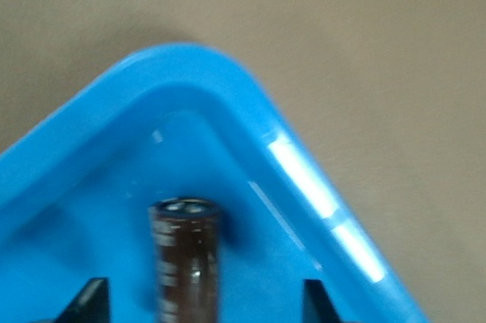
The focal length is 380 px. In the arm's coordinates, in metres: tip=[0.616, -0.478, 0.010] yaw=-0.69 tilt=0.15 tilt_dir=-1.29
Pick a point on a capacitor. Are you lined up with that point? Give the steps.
Capacitor: at (186, 276)
Spot straight below the gripper: (205, 304)
Offset right in the image ≈ -0.008 m
Offset up in the image ≈ 0.023 m
Image right, in the arm's axes = (cos(yaw), sin(yaw)) = (cos(-0.69), sin(-0.69)) = (0.771, -0.637)
Image up, in the arm's axes = (-sin(yaw), cos(yaw)) = (0.637, 0.771)
Move = offset right · image right + offset up · image up = -0.008 · (0.771, -0.637) + 0.023 · (0.637, 0.771) = (0.008, 0.023) m
Goal = tip + move = (0.616, -0.478) + (0.008, 0.023) = (0.624, -0.455) m
Distance to move = √(0.008² + 0.023²) = 0.024 m
Lined up (within 0.02 m)? 0.024 ≥ 0.02, so no
